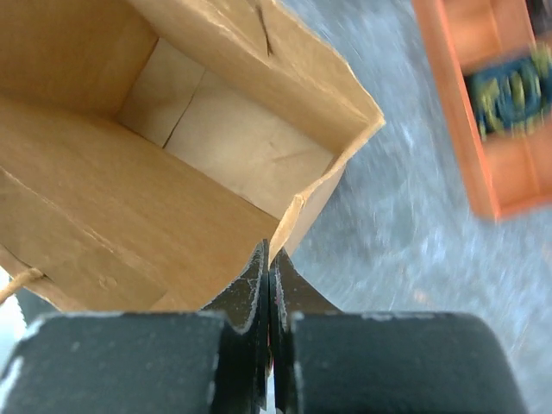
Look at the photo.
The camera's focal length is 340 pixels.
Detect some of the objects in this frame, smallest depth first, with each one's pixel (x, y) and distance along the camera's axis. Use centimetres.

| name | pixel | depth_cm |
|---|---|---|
| blue and yellow cord | [515, 97] | 36.2 |
| orange plastic tray | [503, 177] | 41.5 |

